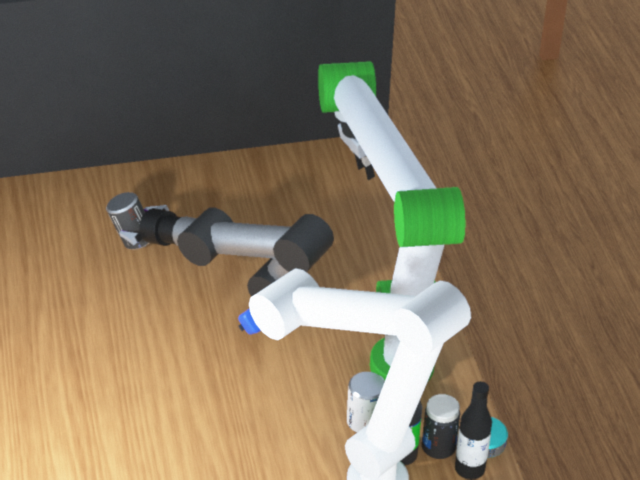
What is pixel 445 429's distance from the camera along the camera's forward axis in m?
2.97

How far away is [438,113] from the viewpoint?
5356mm

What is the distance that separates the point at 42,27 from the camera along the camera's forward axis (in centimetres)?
338.7

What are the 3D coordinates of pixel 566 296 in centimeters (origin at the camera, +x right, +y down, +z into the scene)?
(74.6, 17.1, 469.3)

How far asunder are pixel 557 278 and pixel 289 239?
185.0cm

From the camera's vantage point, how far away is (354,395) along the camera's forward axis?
301.0 cm

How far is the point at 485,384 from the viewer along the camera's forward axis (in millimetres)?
2869

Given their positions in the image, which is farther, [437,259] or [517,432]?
[517,432]

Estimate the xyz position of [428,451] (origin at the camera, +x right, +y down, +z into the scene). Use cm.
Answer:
(21.2, 41.2, 302.3)

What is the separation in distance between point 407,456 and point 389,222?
71.5 centimetres

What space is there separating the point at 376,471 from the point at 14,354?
84.2 centimetres

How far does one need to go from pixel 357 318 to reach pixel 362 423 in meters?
0.49

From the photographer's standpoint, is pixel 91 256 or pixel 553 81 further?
pixel 553 81

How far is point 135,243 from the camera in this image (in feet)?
10.99

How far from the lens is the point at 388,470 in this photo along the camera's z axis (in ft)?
9.52

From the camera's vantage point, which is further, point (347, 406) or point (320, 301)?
point (347, 406)

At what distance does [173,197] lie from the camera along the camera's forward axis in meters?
3.60
